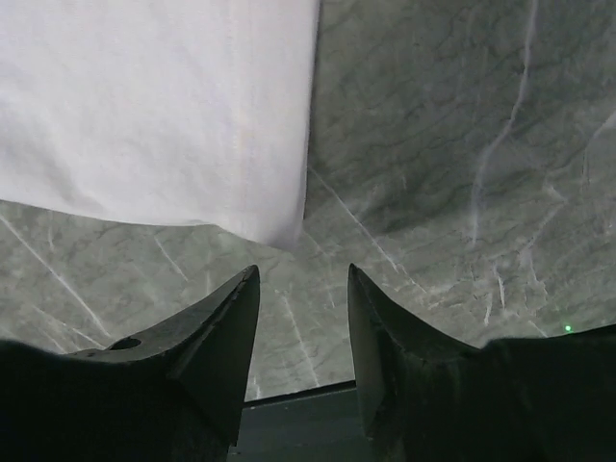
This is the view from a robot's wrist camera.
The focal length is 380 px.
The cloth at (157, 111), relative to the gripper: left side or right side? left
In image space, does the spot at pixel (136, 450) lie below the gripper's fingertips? yes
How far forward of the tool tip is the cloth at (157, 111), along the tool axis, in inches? 1.5
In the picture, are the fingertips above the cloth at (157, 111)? no
